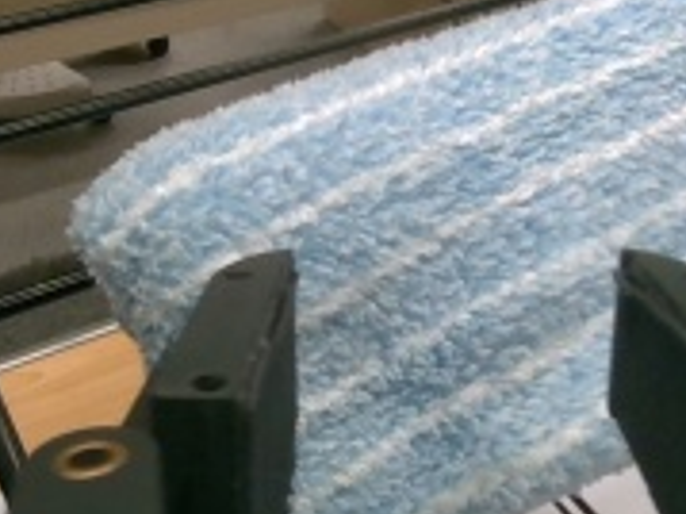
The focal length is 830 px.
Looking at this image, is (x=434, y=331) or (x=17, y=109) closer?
(x=434, y=331)

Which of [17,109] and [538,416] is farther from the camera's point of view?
[17,109]

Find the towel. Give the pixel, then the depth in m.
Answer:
(477, 270), 0.151 m

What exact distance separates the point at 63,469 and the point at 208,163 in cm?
7.7

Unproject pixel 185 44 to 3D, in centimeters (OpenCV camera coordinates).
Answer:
(-39.7, -54.0, 212.1)

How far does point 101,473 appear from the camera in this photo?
67 mm

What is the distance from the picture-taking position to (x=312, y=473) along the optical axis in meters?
0.15

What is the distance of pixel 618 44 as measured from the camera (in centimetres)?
16.3

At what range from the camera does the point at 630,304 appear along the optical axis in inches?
3.89

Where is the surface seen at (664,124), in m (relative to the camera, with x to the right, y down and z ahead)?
(0.065, -0.027, 0.165)

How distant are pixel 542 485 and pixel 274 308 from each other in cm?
9.0

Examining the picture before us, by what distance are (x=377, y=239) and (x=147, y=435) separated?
0.258 feet

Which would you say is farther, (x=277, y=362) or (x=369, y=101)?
(x=369, y=101)

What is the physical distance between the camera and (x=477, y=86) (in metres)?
0.15

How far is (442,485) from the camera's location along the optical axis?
0.508 ft

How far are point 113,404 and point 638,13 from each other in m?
0.38

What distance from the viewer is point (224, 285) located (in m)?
0.10

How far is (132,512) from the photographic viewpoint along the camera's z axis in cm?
6.3
